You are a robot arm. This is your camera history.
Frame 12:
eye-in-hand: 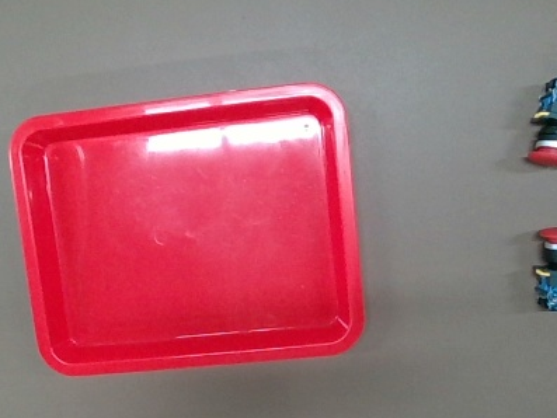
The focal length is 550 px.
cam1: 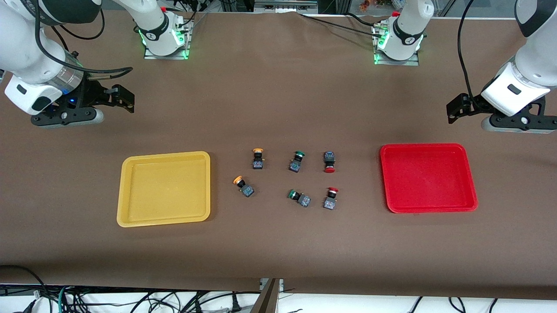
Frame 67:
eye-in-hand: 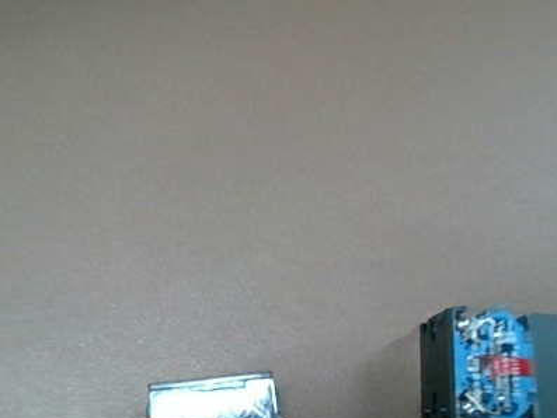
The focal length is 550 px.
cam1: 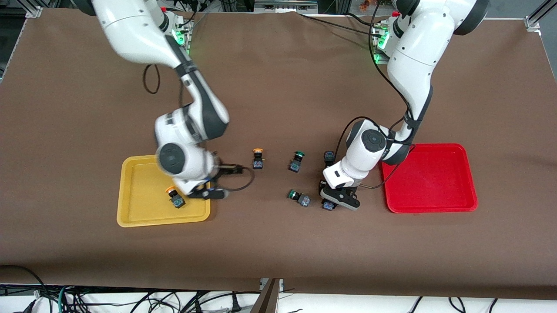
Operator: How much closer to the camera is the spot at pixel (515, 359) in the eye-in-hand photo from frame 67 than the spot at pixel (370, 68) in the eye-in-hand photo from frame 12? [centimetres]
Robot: 38.6 centimeters
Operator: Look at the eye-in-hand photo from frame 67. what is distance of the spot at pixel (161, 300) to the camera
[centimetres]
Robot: 17.9 centimeters
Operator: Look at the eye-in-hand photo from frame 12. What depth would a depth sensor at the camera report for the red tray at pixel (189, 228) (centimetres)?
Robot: 55.3 centimeters
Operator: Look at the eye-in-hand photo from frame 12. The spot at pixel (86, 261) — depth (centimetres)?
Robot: 55.7 centimeters
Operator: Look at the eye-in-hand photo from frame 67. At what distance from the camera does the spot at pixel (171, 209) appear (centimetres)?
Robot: 19.2 centimeters
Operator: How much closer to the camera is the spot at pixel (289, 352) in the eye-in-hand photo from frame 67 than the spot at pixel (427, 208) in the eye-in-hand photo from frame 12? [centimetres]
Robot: 37.2 centimeters
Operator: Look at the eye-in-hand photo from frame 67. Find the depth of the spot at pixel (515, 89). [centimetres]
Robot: 22.9 centimeters
